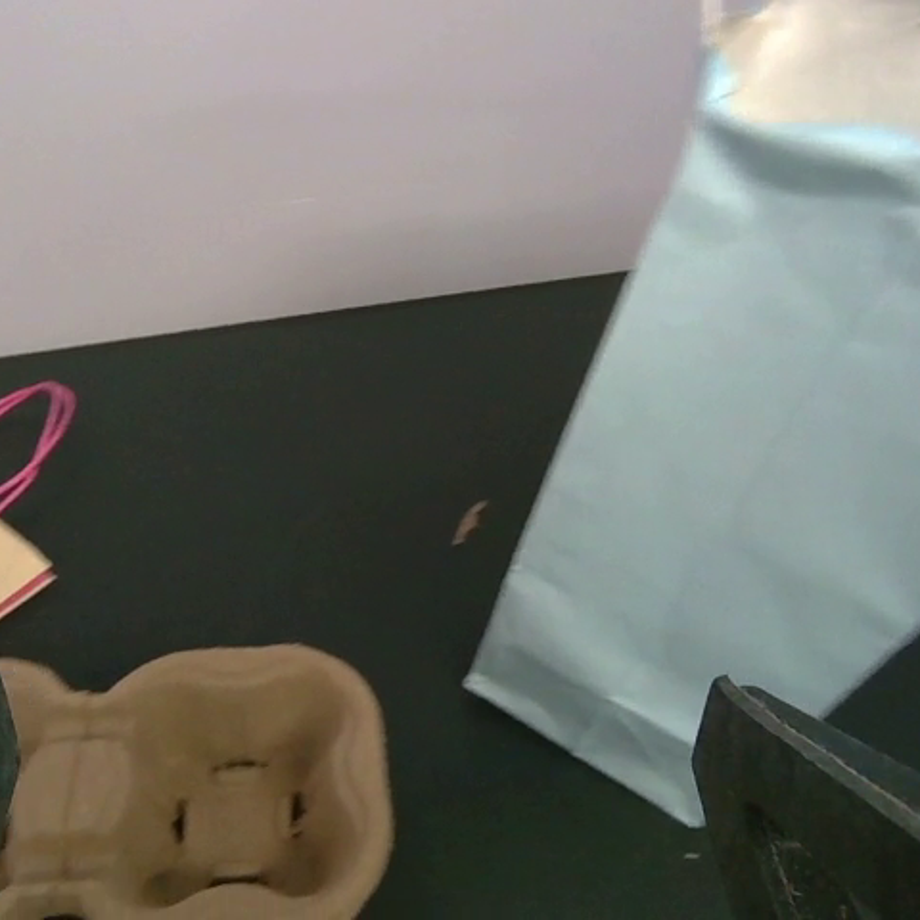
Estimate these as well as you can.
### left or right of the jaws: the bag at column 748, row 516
right

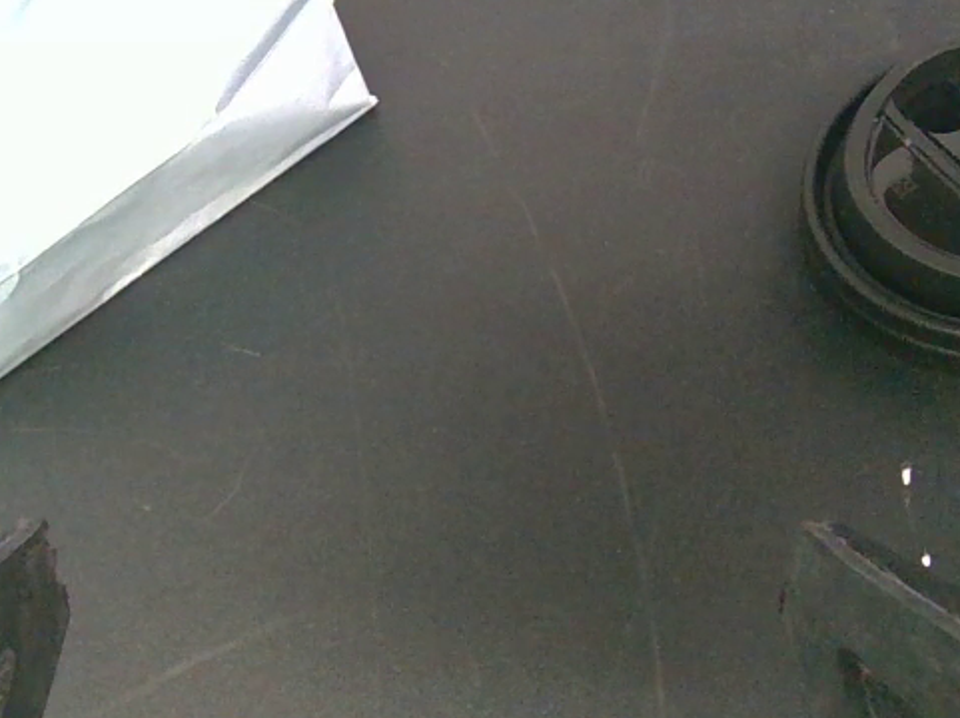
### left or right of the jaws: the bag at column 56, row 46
left

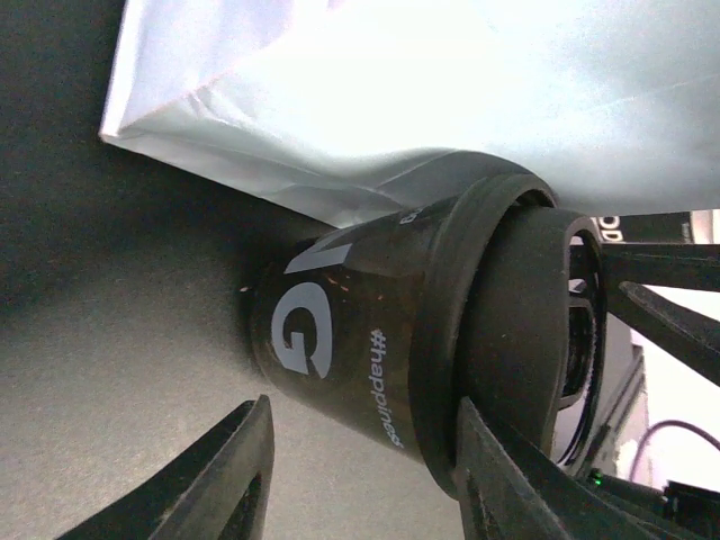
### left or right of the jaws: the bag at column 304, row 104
left

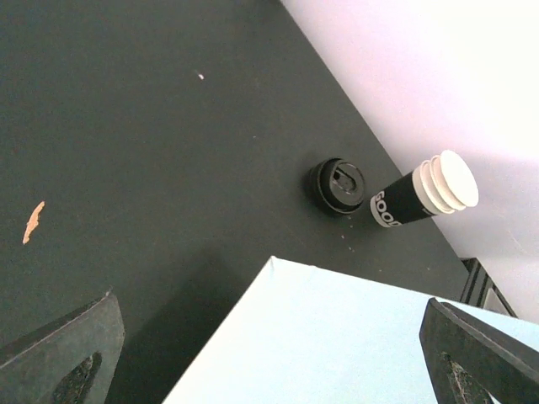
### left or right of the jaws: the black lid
right

